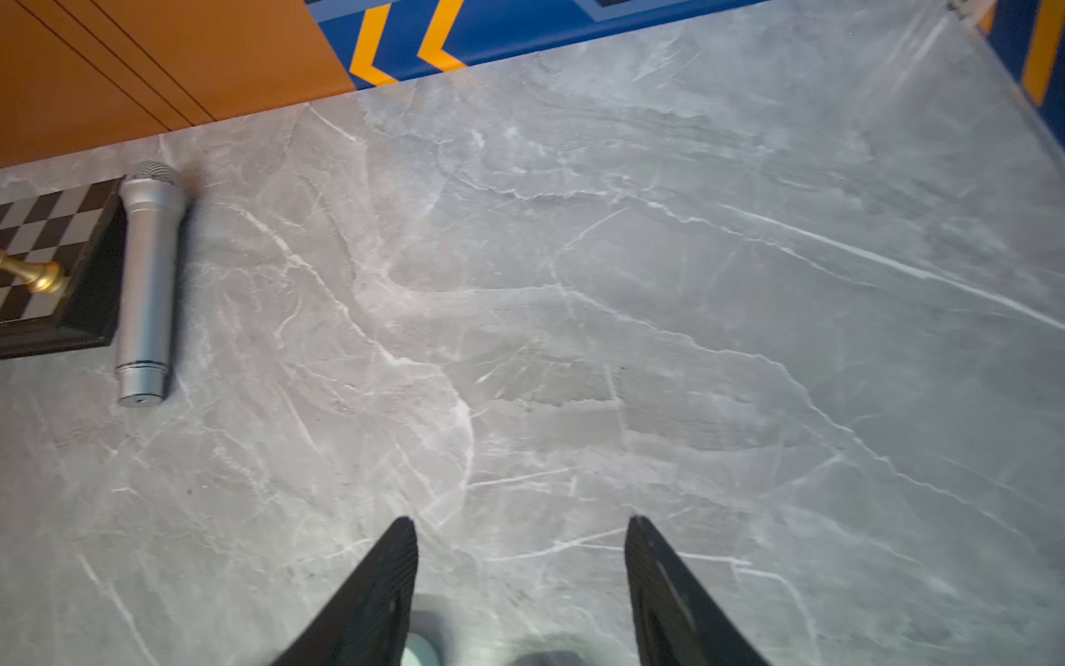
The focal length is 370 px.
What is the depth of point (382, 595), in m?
0.073
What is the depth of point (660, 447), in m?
0.218
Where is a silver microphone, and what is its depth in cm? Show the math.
Location: (153, 197)
Opposite edges: (148, 406), (154, 161)
Size in pixels = √((154 - 148)² + (406 - 161)²) = 245 px
True size ≈ 22.8 cm
Distance = focal length × true size / size in pixels = 370 × 22.8 / 245 = 34.4 cm
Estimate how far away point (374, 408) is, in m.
0.265
